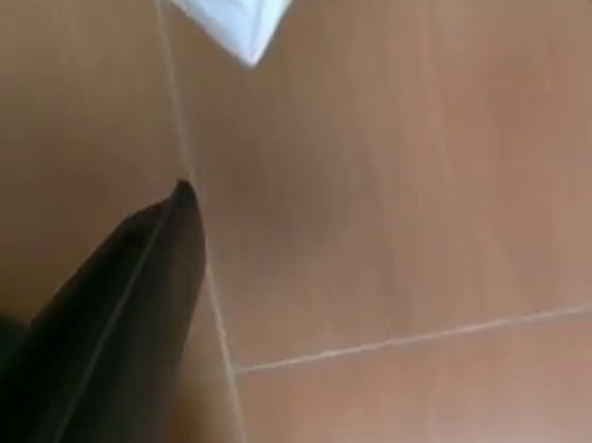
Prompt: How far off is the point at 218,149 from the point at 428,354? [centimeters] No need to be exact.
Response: around 25 centimeters

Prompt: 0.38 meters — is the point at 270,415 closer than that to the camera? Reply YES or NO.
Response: NO

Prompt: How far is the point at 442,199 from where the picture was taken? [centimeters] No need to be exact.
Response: around 65 centimeters

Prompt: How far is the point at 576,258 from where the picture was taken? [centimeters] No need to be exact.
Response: around 63 centimeters

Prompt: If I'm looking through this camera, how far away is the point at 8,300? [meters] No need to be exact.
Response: around 0.73 meters

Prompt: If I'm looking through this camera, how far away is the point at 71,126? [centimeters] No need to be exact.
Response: around 71 centimeters

